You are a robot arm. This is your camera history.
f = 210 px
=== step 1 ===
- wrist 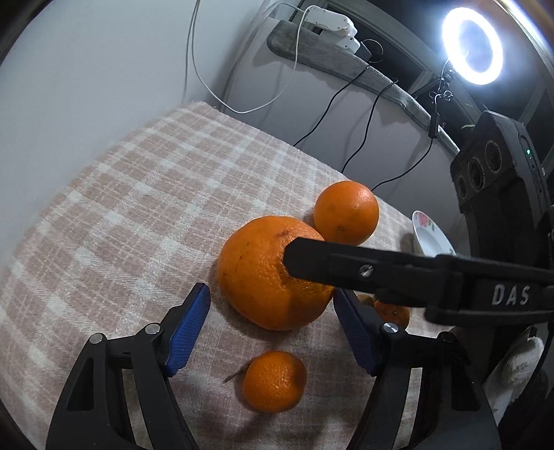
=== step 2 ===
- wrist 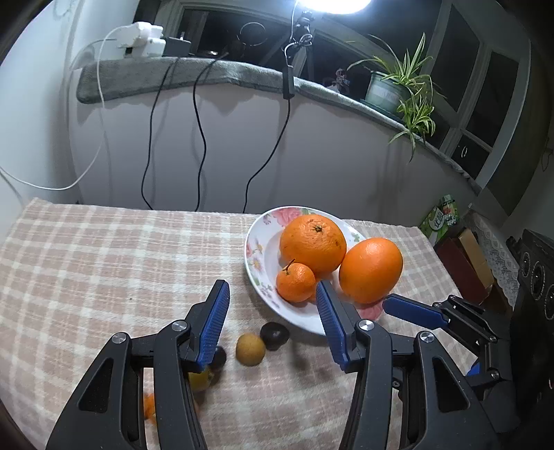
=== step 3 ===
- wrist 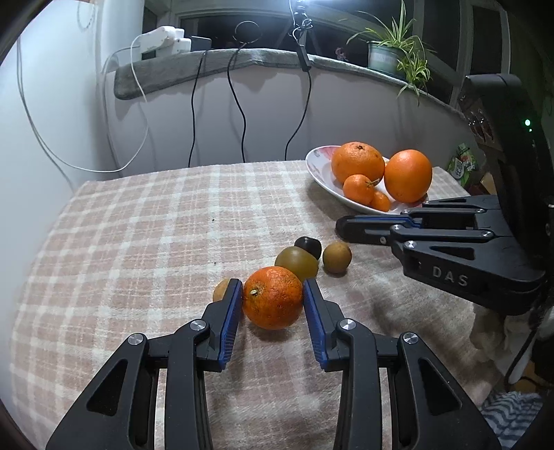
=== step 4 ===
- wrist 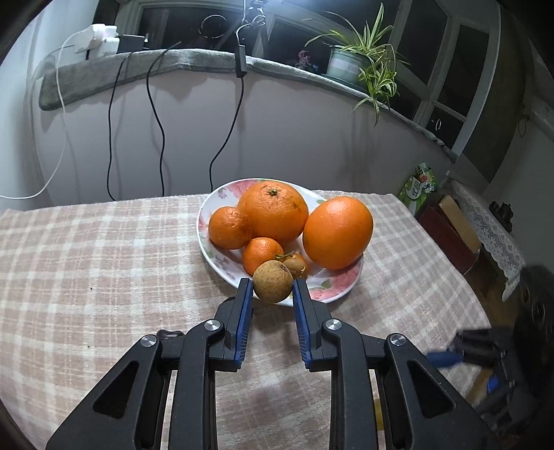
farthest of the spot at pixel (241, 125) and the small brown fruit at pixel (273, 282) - The spot at pixel (241, 125)
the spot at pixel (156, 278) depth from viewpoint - 17.1 centimetres
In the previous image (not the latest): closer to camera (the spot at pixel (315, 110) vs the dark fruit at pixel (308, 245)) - The dark fruit at pixel (308, 245)
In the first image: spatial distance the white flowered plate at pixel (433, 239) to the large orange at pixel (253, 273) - 37.9 centimetres
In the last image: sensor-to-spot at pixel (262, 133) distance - 42.6 centimetres
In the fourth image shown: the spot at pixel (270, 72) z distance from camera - 32.6 centimetres
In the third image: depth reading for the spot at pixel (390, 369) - 6.3 centimetres
